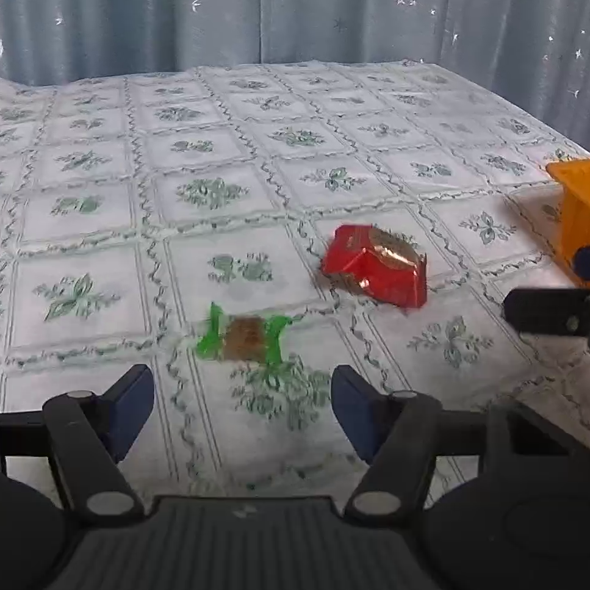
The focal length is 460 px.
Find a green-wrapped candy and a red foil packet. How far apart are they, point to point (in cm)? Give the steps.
Green-wrapped candy: at (245, 338), depth ~ 23.9 cm
Red foil packet: at (375, 268), depth ~ 25.2 cm
Difference across the image ~ 8.2 cm
Depth difference = 25.2 - 23.9 = 1.3 cm
Total distance = sqrt(difference across the image**2 + depth difference**2) = sqrt(8.2**2 + 1.3**2) = 8.3 cm
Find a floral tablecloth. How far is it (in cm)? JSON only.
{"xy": [73, 182], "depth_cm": 35.4}
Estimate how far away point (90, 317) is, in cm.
24.6
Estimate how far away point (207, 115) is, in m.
0.47
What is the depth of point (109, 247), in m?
0.29
